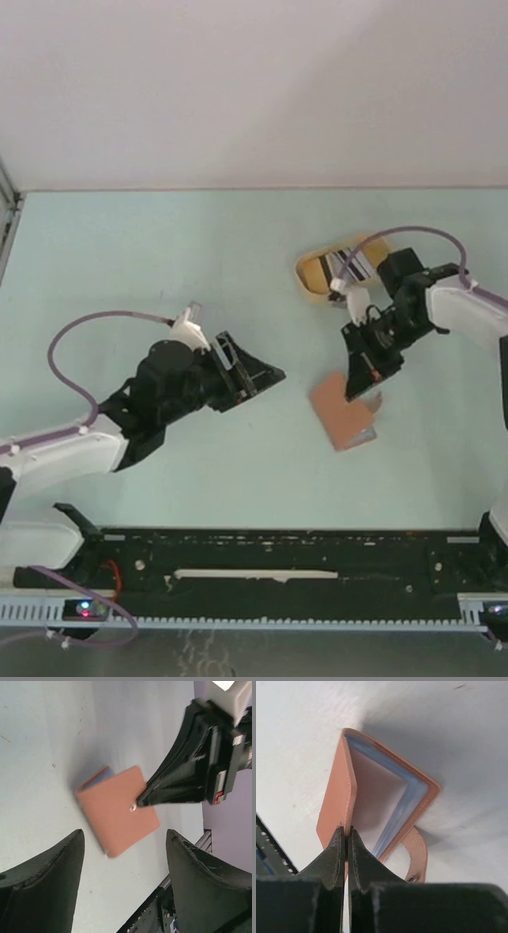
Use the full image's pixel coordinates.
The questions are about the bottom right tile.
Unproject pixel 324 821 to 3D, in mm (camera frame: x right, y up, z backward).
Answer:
(-50, -13, -192)

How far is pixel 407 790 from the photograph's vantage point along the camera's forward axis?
172mm

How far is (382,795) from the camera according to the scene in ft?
0.579

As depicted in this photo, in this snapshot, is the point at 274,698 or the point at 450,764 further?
the point at 274,698

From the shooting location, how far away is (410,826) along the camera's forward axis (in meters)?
0.180

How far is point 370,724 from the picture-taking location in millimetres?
165

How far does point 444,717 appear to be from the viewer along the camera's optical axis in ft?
0.466

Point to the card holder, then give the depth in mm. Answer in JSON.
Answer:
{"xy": [371, 791], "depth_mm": 175}

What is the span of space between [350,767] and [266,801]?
0.196 m

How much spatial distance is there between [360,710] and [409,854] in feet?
0.393

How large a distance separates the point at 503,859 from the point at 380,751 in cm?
11.0

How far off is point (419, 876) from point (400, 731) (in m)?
0.110

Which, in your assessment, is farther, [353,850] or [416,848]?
[416,848]

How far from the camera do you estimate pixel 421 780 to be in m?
0.164

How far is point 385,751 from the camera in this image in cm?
16.3

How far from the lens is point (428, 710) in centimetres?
14.4

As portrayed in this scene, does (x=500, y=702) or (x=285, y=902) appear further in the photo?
(x=500, y=702)

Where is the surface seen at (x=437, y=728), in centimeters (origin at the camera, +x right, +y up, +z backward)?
(3.4, 4.8, -14.6)
